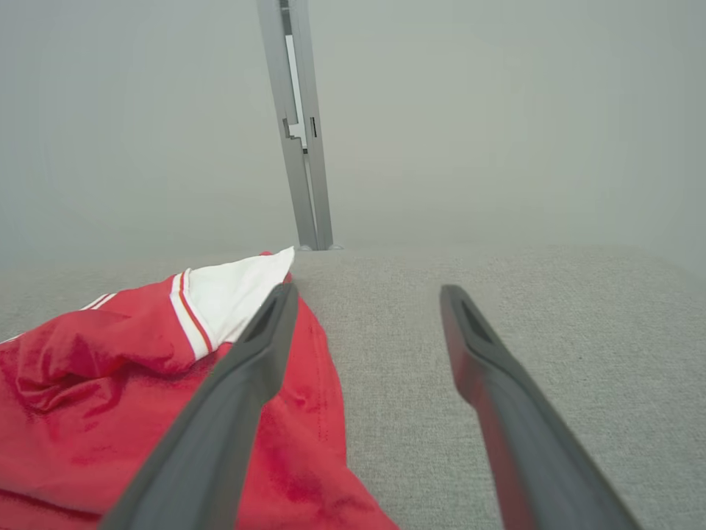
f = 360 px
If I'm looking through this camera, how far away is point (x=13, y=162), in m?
0.765 meters from the camera.

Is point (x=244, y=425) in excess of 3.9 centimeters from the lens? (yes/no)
yes

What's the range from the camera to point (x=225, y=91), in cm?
It's 66.5 centimeters away.

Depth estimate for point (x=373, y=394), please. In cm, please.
25.3 centimeters, roughly.

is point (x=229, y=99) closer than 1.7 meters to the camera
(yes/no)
yes

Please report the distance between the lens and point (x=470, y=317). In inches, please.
About 3.6 inches from the camera.

